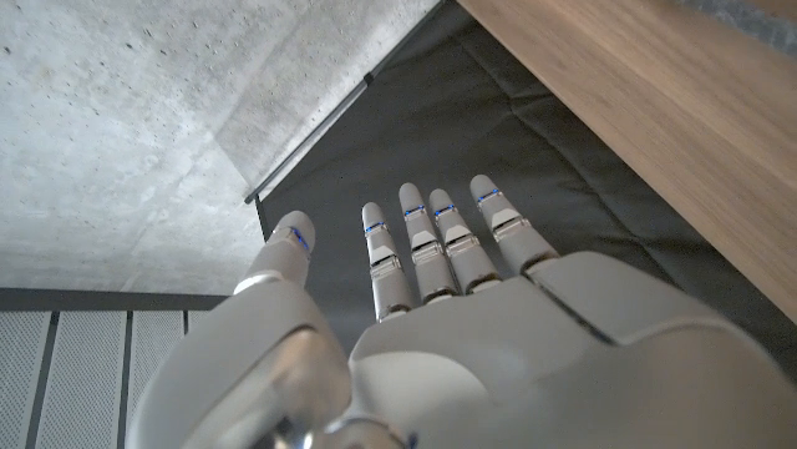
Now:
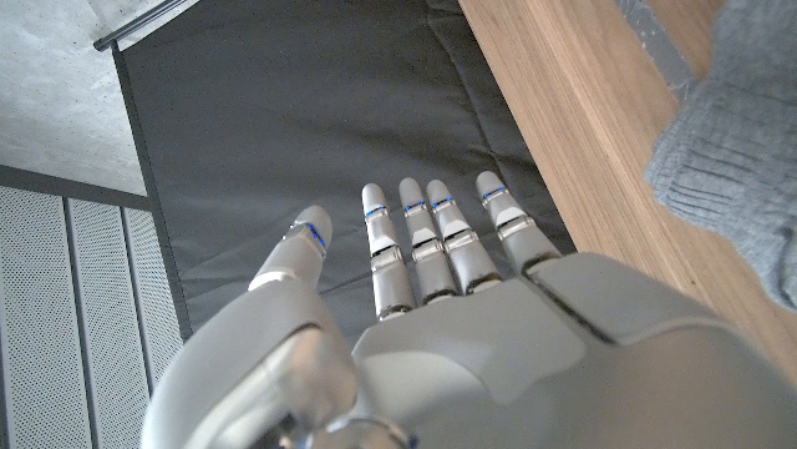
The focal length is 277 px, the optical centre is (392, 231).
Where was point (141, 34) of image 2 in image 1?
[274, 183]
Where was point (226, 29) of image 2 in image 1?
[330, 167]
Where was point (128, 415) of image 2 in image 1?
out of view
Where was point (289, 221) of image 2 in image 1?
hidden
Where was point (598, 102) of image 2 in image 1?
out of view
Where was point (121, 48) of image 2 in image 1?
[261, 197]
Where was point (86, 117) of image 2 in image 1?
[240, 250]
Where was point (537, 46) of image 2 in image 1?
[685, 127]
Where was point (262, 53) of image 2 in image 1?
[359, 179]
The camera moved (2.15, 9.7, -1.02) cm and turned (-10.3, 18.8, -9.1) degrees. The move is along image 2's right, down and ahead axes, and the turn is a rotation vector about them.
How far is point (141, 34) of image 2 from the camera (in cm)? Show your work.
In image 1: (274, 183)
Lens distortion: small, but non-square pixels can throw off triangulation
Estimated depth: about 73.1 cm
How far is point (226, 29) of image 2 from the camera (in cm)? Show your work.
In image 1: (330, 167)
Lens distortion: small, but non-square pixels can throw off triangulation
Estimated depth: about 65.0 cm
